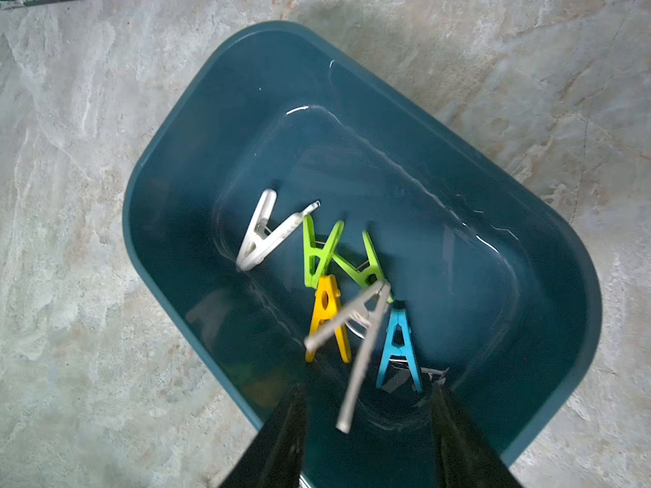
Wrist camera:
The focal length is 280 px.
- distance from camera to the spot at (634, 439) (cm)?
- Roughly 14.1cm from the viewpoint.
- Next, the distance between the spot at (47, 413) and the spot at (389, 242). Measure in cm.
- Roughly 32.9cm in a straight line.
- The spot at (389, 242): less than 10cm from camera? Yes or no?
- no
